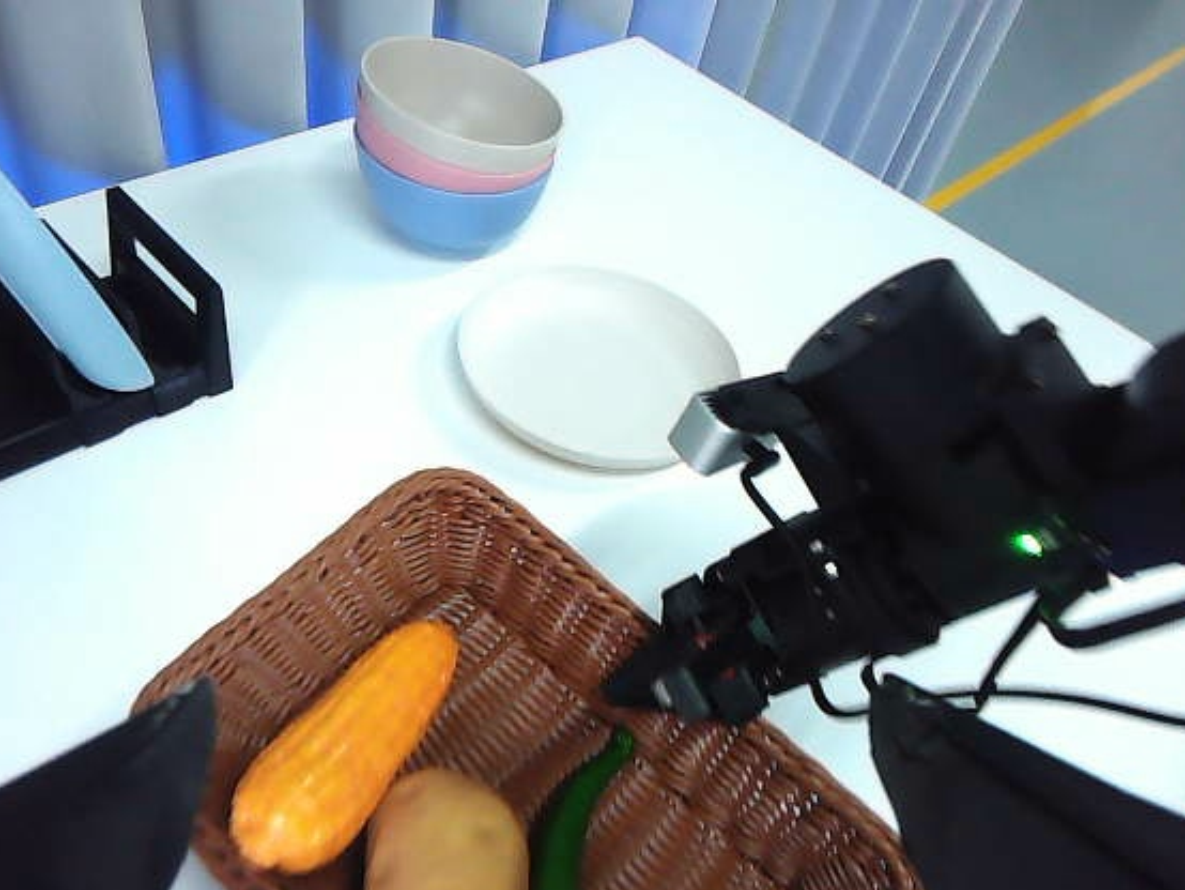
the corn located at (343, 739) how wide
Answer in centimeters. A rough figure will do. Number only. 5
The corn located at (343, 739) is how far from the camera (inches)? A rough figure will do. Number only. 16
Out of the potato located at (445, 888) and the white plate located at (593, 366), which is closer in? potato
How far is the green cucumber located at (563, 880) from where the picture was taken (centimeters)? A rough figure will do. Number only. 41
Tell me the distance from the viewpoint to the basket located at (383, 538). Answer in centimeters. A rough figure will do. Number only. 47
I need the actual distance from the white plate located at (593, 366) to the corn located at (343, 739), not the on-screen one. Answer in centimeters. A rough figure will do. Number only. 36
